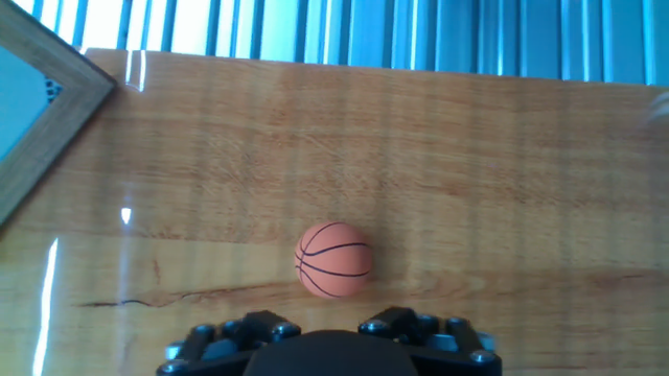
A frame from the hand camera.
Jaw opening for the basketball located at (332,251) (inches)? My estimate is 2.3 inches.
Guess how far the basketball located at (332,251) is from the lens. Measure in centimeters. Roughly 34.6 centimeters.
